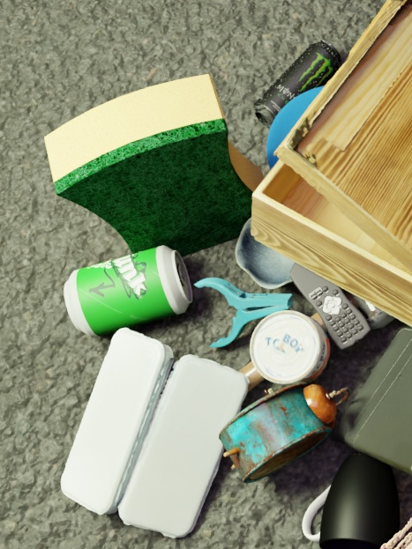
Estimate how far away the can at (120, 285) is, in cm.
100.4
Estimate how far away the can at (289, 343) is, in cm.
93.2
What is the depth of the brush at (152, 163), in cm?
95.8
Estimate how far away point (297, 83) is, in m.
1.073
